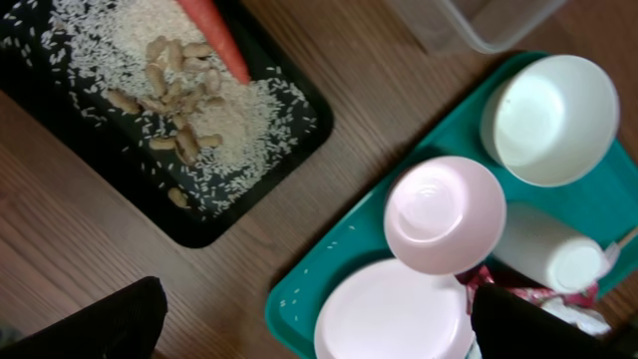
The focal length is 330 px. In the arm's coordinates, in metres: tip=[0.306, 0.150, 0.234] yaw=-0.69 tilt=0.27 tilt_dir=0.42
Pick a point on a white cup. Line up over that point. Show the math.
White cup: pixel (543, 248)
Going straight down, the gripper lands at: (290, 167)
Error right in the image ~ 0.228 m
Error up in the image ~ -0.067 m
Image right, in the arm's axes = (cos(yaw), sin(yaw)) = (cos(-0.69), sin(-0.69)) = (0.771, -0.637)
Image up, in the arm's axes = (-sin(yaw), cos(yaw)) = (0.637, 0.771)
Move = error right * image right + error up * image up = 0.228 * (0.771, -0.637) + (-0.067) * (0.637, 0.771) = (0.133, -0.197) m
Target = tip + move = (0.306, 0.150) + (0.133, -0.197) = (0.439, -0.047) m
Distance to move = sqrt(0.133**2 + (-0.197)**2) = 0.238 m
Lined up already (within 0.02 m)? 0.238 >= 0.02, so no
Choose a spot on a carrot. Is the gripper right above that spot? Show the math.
Carrot: pixel (220, 44)
Going straight down, the gripper lands at: (290, 167)
Error right in the image ~ -0.059 m
Error up in the image ~ 0.109 m
Image right, in the arm's axes = (cos(yaw), sin(yaw)) = (cos(-0.69), sin(-0.69)) = (0.771, -0.637)
Image up, in the arm's axes = (-sin(yaw), cos(yaw)) = (0.637, 0.771)
Move = error right * image right + error up * image up = -0.059 * (0.771, -0.637) + 0.109 * (0.637, 0.771) = (0.024, 0.122) m
Target = tip + move = (0.306, 0.150) + (0.024, 0.122) = (0.330, 0.272) m
Distance to move = sqrt(0.024**2 + 0.122**2) = 0.124 m
Lined up (within 0.02 m)? 0.124 >= 0.02, so no
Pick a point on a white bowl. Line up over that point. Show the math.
White bowl: pixel (552, 109)
Going straight down, the gripper lands at: (290, 167)
Error right in the image ~ 0.274 m
Error up in the image ~ 0.058 m
Image right, in the arm's axes = (cos(yaw), sin(yaw)) = (cos(-0.69), sin(-0.69)) = (0.771, -0.637)
Image up, in the arm's axes = (-sin(yaw), cos(yaw)) = (0.637, 0.771)
Move = error right * image right + error up * image up = 0.274 * (0.771, -0.637) + 0.058 * (0.637, 0.771) = (0.248, -0.130) m
Target = tip + move = (0.306, 0.150) + (0.248, -0.130) = (0.554, 0.020) m
Distance to move = sqrt(0.248**2 + (-0.130)**2) = 0.280 m
Lined up already (within 0.02 m)? 0.280 >= 0.02, so no
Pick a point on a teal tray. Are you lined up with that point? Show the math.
Teal tray: pixel (594, 203)
Going straight down, the gripper lands at: (290, 167)
Error right in the image ~ 0.353 m
Error up in the image ~ -0.049 m
Image right, in the arm's axes = (cos(yaw), sin(yaw)) = (cos(-0.69), sin(-0.69)) = (0.771, -0.637)
Image up, in the arm's axes = (-sin(yaw), cos(yaw)) = (0.637, 0.771)
Move = error right * image right + error up * image up = 0.353 * (0.771, -0.637) + (-0.049) * (0.637, 0.771) = (0.241, -0.263) m
Target = tip + move = (0.306, 0.150) + (0.241, -0.263) = (0.547, -0.113) m
Distance to move = sqrt(0.241**2 + (-0.263)**2) = 0.357 m
Lined up (within 0.02 m)? 0.357 >= 0.02, so no
